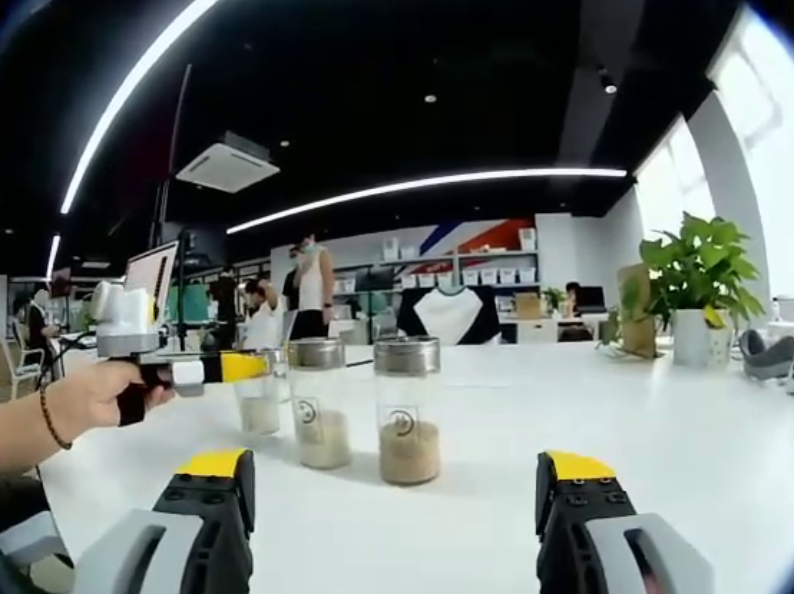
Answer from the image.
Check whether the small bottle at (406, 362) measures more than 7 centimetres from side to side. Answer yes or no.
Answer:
No.
